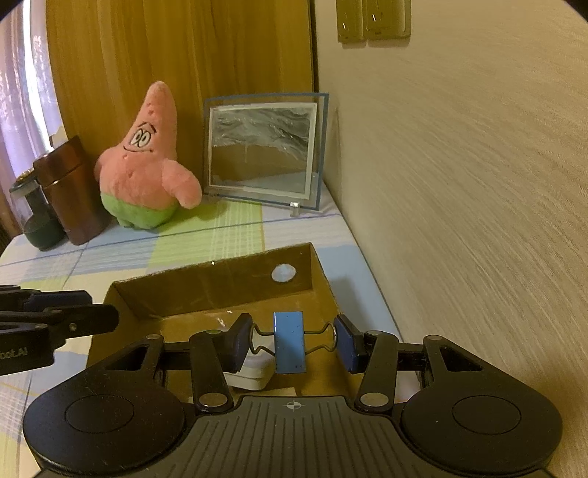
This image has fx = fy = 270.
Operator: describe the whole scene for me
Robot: A black gripper is holding a small blue item above a brown box on a light-coloured tabletop. Behind the box are a pink and green plush toy, a framed panel and some dark cylindrical items. There's a wood-toned surface at the back and a plain beige panel on the right.
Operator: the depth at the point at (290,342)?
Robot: 14.8 centimeters
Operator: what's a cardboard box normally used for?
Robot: It's used for storing, packing or shipping things.
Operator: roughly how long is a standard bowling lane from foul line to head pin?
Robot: About 18 metres (60 feet).
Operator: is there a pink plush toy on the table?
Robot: Yes, a pink starfish-shaped one.
